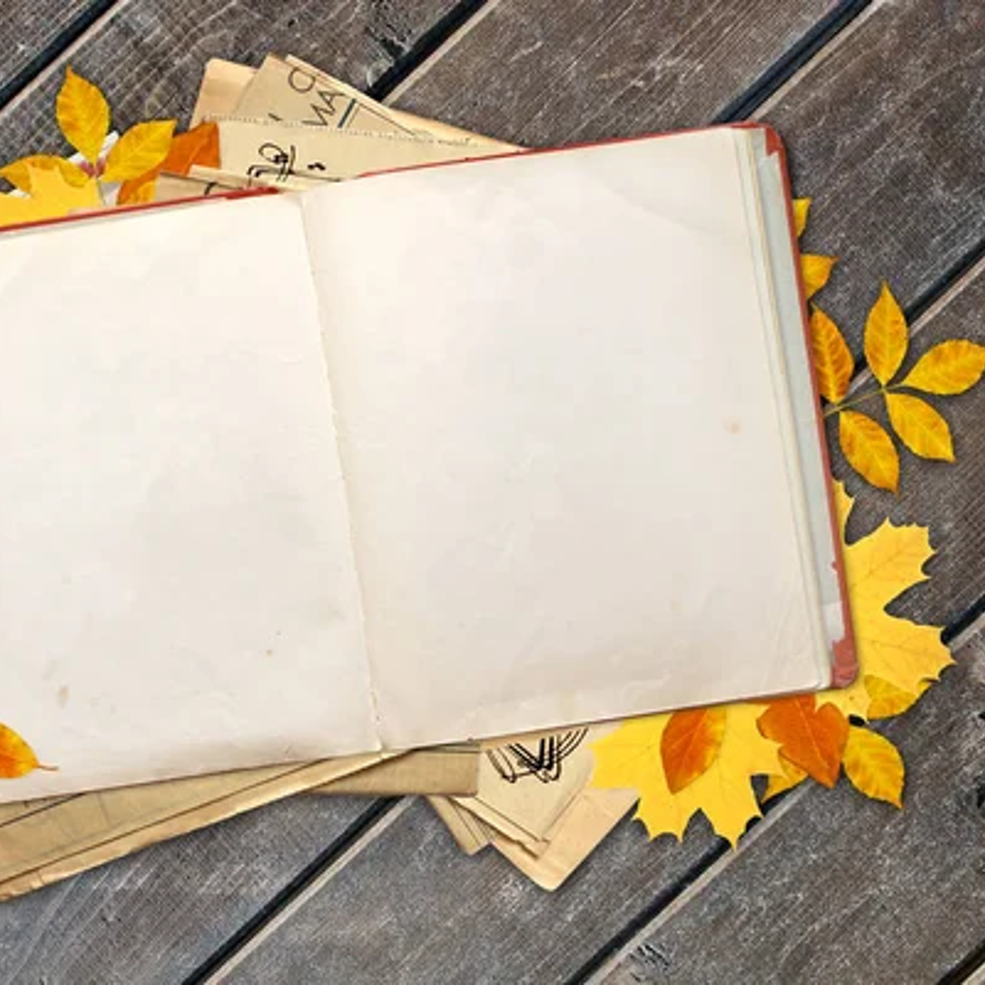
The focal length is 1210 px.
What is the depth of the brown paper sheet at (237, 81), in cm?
62.5
